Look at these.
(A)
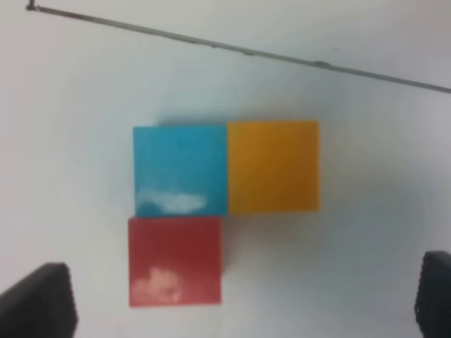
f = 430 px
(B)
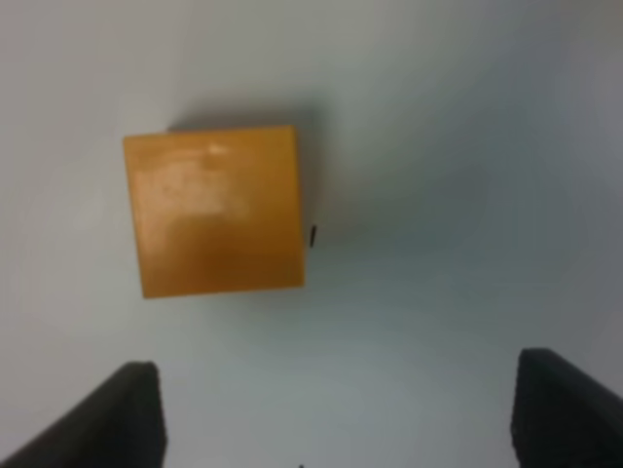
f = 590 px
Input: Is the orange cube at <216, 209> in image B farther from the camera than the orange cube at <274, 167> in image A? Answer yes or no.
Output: No.
